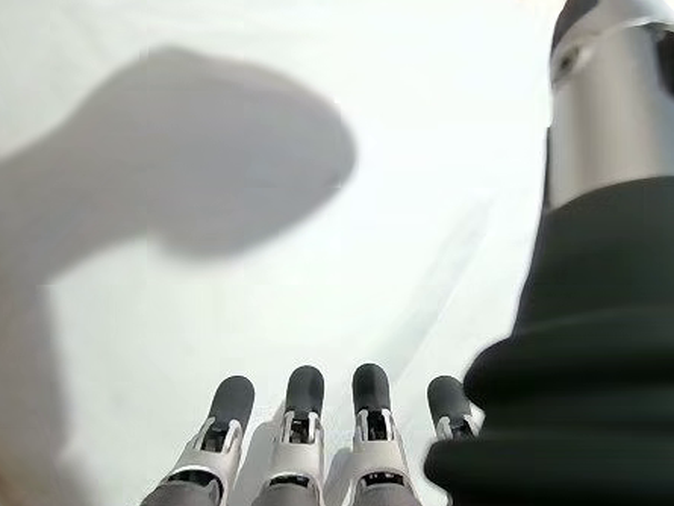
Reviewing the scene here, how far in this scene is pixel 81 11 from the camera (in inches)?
11.17

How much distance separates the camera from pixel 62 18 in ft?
0.912

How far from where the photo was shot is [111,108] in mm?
257

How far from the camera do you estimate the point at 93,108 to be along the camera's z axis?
25.5 cm

